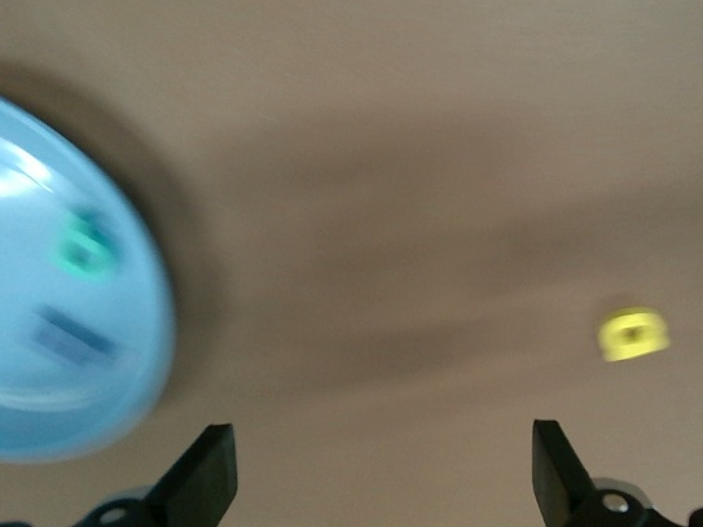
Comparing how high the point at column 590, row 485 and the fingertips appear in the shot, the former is lower.
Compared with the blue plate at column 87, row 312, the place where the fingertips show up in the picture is lower.
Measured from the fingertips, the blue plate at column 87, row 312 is 18.5 centimetres away.
